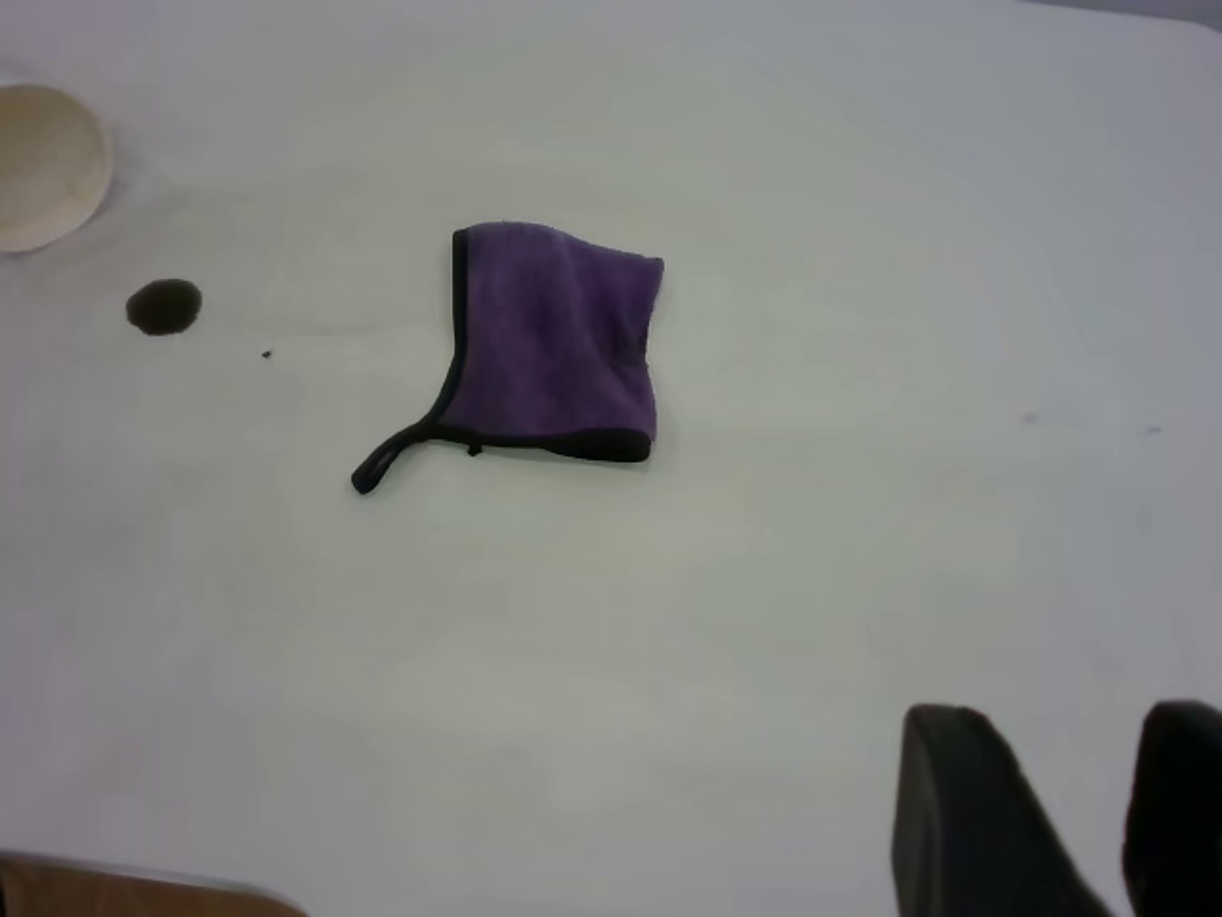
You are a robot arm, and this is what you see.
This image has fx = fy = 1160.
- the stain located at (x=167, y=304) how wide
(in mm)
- That'd be about 37 millimetres.
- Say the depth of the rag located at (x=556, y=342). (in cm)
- I'd estimate 56.9 centimetres.
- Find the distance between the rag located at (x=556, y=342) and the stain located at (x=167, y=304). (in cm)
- Just about 19.8 centimetres.
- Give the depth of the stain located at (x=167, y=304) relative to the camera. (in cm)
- Looks like 58.7 centimetres.
